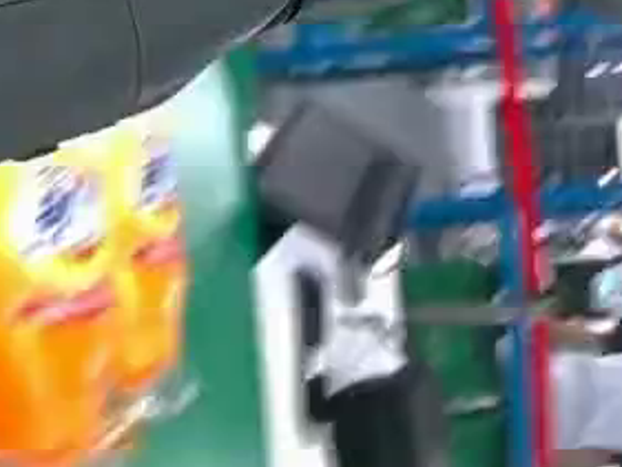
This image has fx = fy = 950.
Input: Between the surface at 67,386 and the surface at 536,428, how far is it? Use m.
Output: The distance is about 1.84m.
Input: Compare the surface at 536,428 with the surface at 346,36: which one is closer to the camera?
Output: the surface at 536,428
Input: How far off is the surface at 346,36 from the surface at 237,76? Use m.
Output: Estimated: 1.76m.
Input: please estimate depth for the surface at 67,386
Use m.
Output: The depth is 0.42m.
